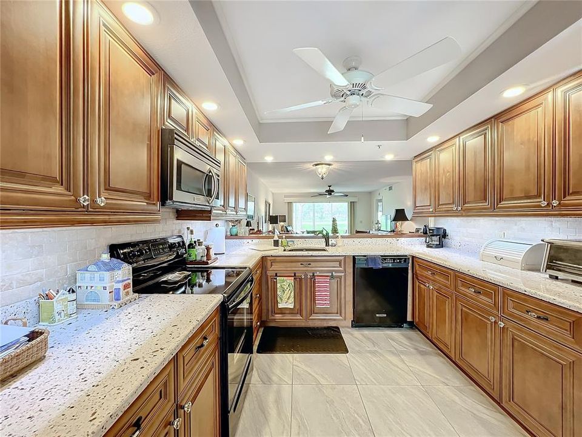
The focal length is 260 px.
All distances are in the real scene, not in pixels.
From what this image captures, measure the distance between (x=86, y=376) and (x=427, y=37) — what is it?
93.6 inches

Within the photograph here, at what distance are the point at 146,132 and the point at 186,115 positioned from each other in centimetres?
61

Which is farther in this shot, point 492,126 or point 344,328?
point 344,328

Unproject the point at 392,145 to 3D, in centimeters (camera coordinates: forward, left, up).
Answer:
(314, -124, 90)

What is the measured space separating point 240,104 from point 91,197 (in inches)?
57.8

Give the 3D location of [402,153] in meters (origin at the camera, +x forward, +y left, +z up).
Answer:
(3.49, -1.53, 0.89)

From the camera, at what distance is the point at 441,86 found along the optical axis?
2.27 metres

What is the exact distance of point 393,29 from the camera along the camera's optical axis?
1.61 meters

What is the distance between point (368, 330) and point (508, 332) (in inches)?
60.8

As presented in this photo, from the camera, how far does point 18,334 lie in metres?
0.80

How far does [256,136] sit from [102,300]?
85.1 inches

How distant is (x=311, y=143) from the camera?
10.1ft

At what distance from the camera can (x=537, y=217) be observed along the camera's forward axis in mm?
2035

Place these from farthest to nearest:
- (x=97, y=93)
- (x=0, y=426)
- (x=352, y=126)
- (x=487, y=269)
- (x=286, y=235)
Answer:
(x=286, y=235) > (x=352, y=126) > (x=487, y=269) > (x=97, y=93) > (x=0, y=426)

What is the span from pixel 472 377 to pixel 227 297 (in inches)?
80.9

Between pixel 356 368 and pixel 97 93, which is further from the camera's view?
pixel 356 368

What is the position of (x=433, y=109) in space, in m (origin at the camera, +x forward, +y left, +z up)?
(2.40, -1.34, 1.02)

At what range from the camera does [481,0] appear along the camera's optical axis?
55.6 inches

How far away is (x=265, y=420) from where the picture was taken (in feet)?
5.54

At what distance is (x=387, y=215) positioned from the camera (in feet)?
26.3

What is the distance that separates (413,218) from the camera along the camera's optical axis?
4332mm

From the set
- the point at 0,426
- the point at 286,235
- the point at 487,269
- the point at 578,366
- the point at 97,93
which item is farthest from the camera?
the point at 286,235

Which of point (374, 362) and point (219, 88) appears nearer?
point (219, 88)
